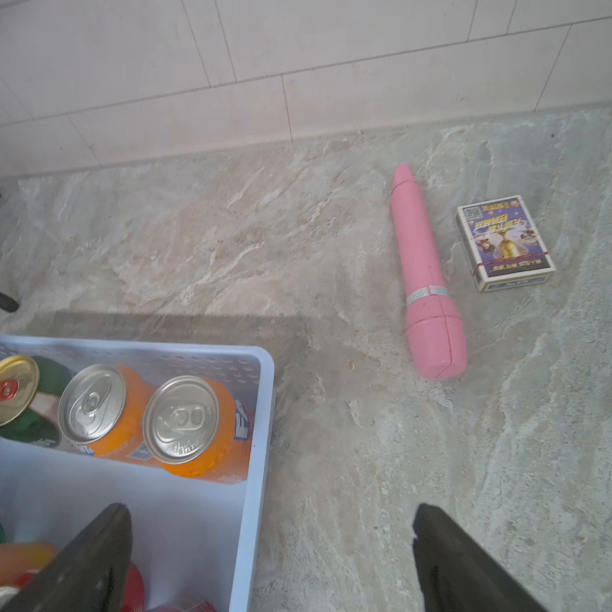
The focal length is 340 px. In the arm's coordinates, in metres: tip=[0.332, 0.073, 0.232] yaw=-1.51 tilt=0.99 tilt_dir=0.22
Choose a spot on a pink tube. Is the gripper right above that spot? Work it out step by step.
Pink tube: at (427, 276)
Where the gripper would land: (334, 525)
Error right in the picture ~ 0.100 m
Error up in the picture ~ 0.184 m
Picture right, in the arm's axes = (cos(yaw), sin(yaw)) = (cos(-1.51), sin(-1.51)) = (0.061, -0.998)
Picture up, in the arm's axes = (-sin(yaw), cos(yaw)) = (0.998, 0.061)
Move = error right * picture right + error up * picture up = 0.100 * (0.061, -0.998) + 0.184 * (0.998, 0.061) = (0.190, -0.089) m
Target = tip + move = (0.332, 0.073) + (0.190, -0.089) = (0.522, -0.016) m
Length of the move = sqrt(0.190**2 + (-0.089)**2) = 0.210 m
Lined up (within 0.02 m)? 0.210 >= 0.02, so no
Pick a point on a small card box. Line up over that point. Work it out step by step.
Small card box: at (504, 241)
Where the gripper would land: (334, 525)
Error right in the picture ~ 0.182 m
Error up in the picture ~ 0.224 m
Picture right, in the arm's axes = (cos(yaw), sin(yaw)) = (cos(-1.51), sin(-1.51)) = (0.061, -0.998)
Picture up, in the arm's axes = (-sin(yaw), cos(yaw)) = (0.998, 0.061)
Move = error right * picture right + error up * picture up = 0.182 * (0.061, -0.998) + 0.224 * (0.998, 0.061) = (0.235, -0.168) m
Target = tip + move = (0.332, 0.073) + (0.235, -0.168) = (0.567, -0.095) m
Length of the move = sqrt(0.235**2 + (-0.168)**2) = 0.289 m
Lined up already (within 0.02 m)? 0.289 >= 0.02, so no
